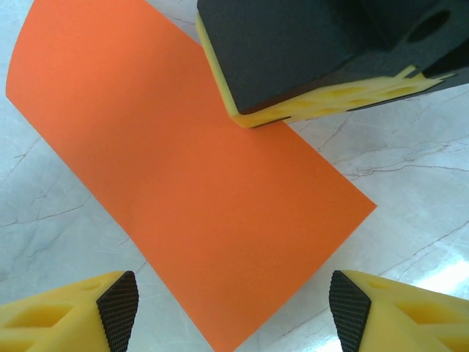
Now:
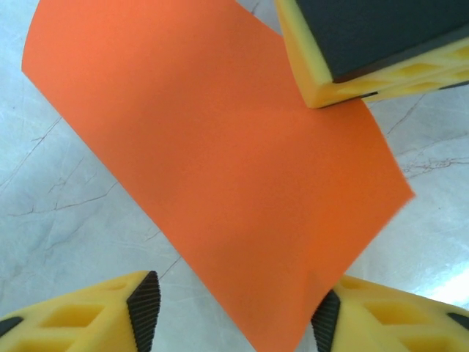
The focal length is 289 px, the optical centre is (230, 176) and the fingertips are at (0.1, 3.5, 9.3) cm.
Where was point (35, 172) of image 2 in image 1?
[18, 187]
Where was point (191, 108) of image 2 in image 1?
[150, 127]
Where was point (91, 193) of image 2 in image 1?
[70, 205]
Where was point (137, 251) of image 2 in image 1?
[111, 255]
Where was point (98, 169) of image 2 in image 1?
[75, 182]
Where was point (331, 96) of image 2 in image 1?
[253, 120]
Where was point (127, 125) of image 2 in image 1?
[97, 143]
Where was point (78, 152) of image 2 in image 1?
[57, 167]
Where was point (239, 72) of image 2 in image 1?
[187, 96]
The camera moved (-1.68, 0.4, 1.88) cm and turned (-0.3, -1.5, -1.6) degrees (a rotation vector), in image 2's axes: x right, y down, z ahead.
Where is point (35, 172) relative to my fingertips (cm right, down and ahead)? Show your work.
Same point in image 1: (18, 187)
Lens distortion: small
With the camera's turn undone = (18, 187) rotated by (0.3, 1.5, 1.6) degrees = (29, 180)
Shift in y = 180 − 172 = 8 px, too small to triangulate
Depth ≈ 15.4 cm
Right of the camera = (x − centre x) × depth ÷ focal length = (35 − 230) × 15.4 ÷ 289 = -10.4 cm
Down from the camera = (y − centre y) × depth ÷ focal length = (172 − 176) × 15.4 ÷ 289 = -0.2 cm
From the fingertips = (right, down, depth) − fingertips = (-10.4, -0.2, 15.4) − (0.1, 3.5, 9.3) = (-10.5, -3.7, 6.1) cm
Would closing now pinch that exact spot? no
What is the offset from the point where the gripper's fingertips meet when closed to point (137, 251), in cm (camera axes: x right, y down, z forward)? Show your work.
Same point in image 1: (111, 255)
Lens distortion: small
With the camera's turn undone = (111, 255) rotated by (0.3, 1.5, 1.6) degrees = (118, 249)
Shift in x = 118 − 137 = -19 px
Pixels from centre = 118 − 230 = -112 px
Depth = (focal length × move right − pixels from centre × move ahead) ÷ shift = (289 × (-1.68) − (-112) × 1.88) ÷ (-19) = (-485.52 − (-210.56)) ÷ (-19) = -274.96 ÷ (-19) = 14.5 cm
Right of the camera = (x − centre x) × depth ÷ focal length = (137 − 230) × 14.5 ÷ 289 = -4.7 cm
Down from the camera = (y − centre y) × depth ÷ focal length = (251 − 176) × 14.5 ÷ 289 = 3.8 cm
From the fingertips = (right, down, depth) − fingertips = (-4.7, 3.8, 14.5) − (0.1, 3.5, 9.3) = (-4.8, 0.3, 5.2) cm
Would closing now pinch that exact spot? no
